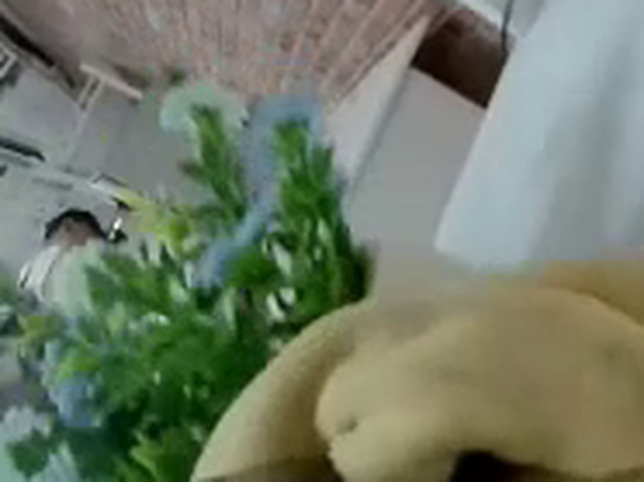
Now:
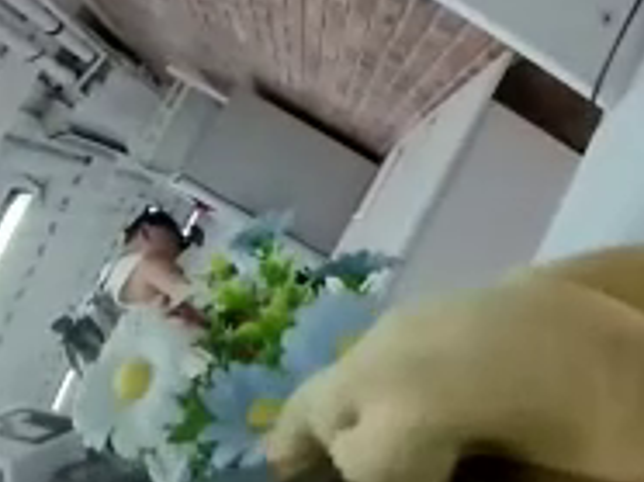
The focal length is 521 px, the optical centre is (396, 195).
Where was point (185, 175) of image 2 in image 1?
[104, 175]
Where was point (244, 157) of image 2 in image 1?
[163, 153]
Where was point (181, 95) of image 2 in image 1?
[95, 94]
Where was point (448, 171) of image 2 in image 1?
[367, 146]
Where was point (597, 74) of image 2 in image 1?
[506, 1]
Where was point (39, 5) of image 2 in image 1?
out of view
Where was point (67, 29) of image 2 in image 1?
out of view
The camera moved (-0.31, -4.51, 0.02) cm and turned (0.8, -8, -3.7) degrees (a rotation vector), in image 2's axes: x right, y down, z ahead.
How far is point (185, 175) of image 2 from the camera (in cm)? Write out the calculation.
Same point in image 1: (104, 175)
Lens distortion: too large to triangulate
Estimated depth ≈ 236.3 cm
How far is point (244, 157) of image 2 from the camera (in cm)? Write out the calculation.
Same point in image 1: (163, 153)
Lens distortion: too large to triangulate
Estimated depth ≈ 241.3 cm
